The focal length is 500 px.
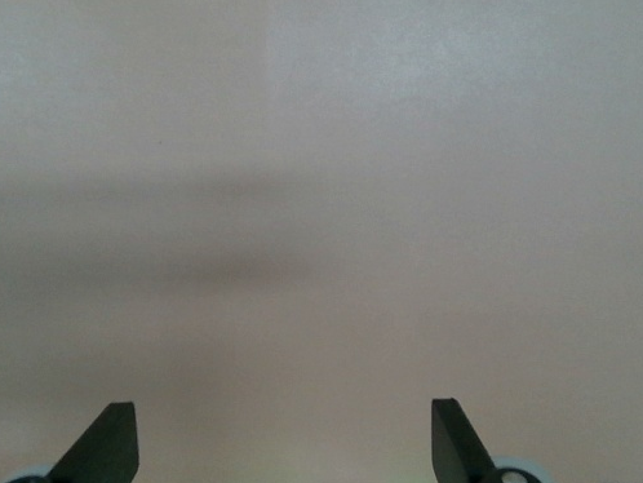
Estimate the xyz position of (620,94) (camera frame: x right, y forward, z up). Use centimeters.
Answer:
(35.2, 58.0, 17.3)

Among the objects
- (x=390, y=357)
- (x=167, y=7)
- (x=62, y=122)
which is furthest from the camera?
(x=390, y=357)

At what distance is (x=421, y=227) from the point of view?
62.6 cm

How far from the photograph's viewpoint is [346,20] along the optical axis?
564 mm

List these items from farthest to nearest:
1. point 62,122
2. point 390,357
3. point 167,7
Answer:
point 390,357 → point 62,122 → point 167,7

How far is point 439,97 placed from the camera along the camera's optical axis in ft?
1.919

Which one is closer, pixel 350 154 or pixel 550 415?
pixel 350 154

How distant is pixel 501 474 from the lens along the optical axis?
4.28 inches

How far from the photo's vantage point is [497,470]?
0.110 meters

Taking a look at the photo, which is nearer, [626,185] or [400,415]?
[626,185]

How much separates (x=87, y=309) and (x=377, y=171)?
42.3cm

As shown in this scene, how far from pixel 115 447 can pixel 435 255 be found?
0.540 metres

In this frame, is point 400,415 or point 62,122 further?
point 400,415

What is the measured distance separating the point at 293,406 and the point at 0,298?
0.419 m

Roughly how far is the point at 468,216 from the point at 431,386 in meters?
0.238

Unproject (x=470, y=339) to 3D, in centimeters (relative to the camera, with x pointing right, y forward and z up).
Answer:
(19.7, 66.4, -12.8)

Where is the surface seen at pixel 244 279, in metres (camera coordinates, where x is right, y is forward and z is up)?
(-0.099, 0.648, -0.049)

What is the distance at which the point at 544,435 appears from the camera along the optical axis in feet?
2.293

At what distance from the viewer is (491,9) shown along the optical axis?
558mm

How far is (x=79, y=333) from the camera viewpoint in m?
0.674

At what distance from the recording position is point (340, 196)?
618 mm

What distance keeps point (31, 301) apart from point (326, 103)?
467mm

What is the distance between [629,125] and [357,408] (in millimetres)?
498
